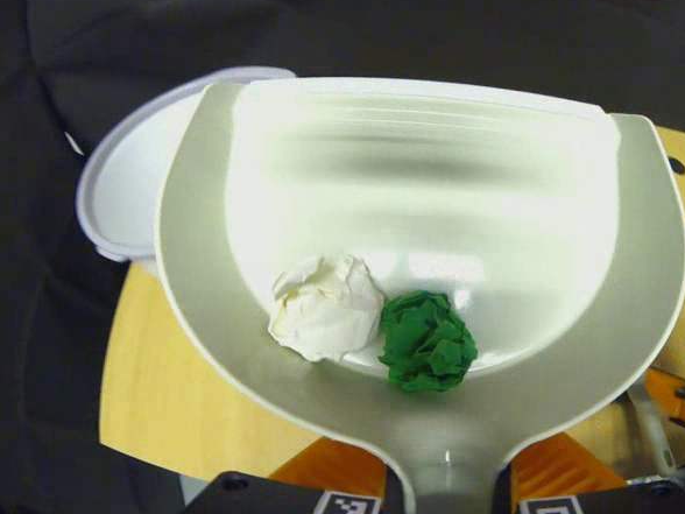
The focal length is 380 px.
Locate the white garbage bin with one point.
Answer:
(126, 174)

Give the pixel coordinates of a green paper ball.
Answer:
(426, 342)

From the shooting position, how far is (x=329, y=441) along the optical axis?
0.105 meters

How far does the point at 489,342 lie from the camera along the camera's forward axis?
131 millimetres

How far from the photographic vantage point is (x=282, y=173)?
14.6cm

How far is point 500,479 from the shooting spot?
77 millimetres

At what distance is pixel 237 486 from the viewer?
7.6 centimetres

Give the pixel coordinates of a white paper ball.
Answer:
(324, 305)

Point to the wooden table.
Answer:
[167, 395]

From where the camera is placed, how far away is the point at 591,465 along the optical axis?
70mm

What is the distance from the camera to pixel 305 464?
9.3cm

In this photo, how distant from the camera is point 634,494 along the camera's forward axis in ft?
0.155

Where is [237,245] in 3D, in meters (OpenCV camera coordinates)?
(-0.043, -0.005, 0.148)

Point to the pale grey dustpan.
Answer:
[423, 174]
